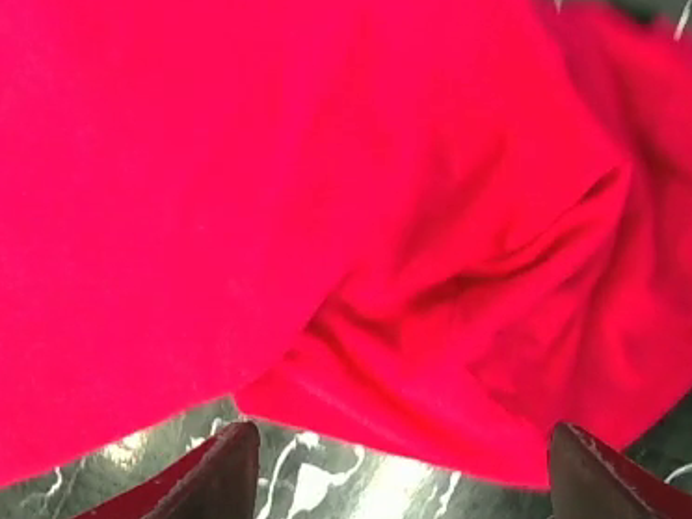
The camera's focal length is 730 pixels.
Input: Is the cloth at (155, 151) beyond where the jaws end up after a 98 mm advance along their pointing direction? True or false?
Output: true
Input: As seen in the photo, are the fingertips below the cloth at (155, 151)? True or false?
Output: True.
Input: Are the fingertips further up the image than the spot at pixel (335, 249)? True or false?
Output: False.
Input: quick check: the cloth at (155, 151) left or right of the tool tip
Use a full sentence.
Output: Relative to the end effector, the cloth at (155, 151) falls on the left.
